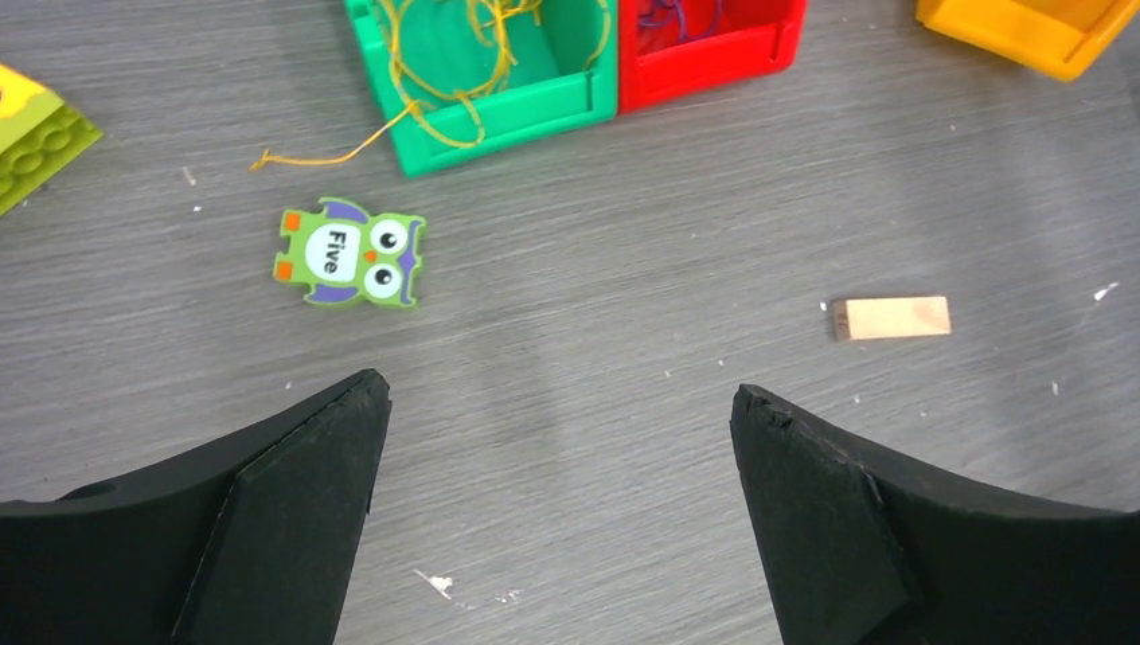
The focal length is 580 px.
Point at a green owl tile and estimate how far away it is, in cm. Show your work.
Location: (350, 258)
Opposite edges: (289, 247), (420, 263)
Size in the image = sqrt((420 - 289)^2 + (263 - 247)^2) = 132 px
Actual size ≈ 6.3 cm
Distance = focal length * actual size / size in the image = 580 * 6.3 / 132 = 27.7 cm
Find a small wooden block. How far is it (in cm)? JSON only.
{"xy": [873, 319], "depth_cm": 35.8}
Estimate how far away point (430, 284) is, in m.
0.32
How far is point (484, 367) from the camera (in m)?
0.32
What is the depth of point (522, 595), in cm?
30.6
